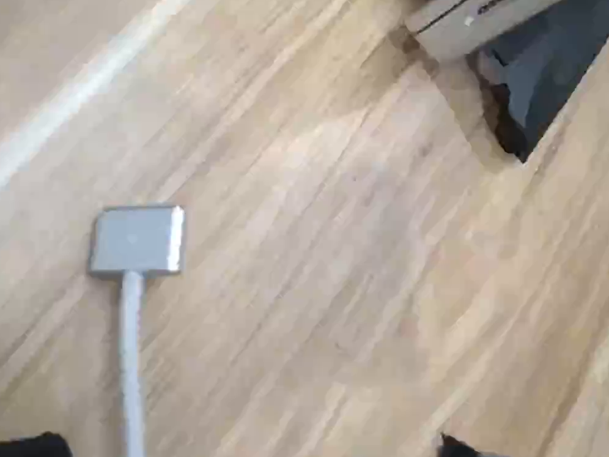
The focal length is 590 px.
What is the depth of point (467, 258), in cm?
16.2
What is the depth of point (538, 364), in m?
0.172
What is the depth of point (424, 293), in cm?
15.4
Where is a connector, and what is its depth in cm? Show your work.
Position in the image: (132, 237)
Endpoints: (136, 206), (136, 272)
Span in the image = 272 - 206 = 66 px
Actual span: about 1.3 cm
Distance = focal length * actual span / span in the image = 590 * 1.3 / 66 = 11.6 cm
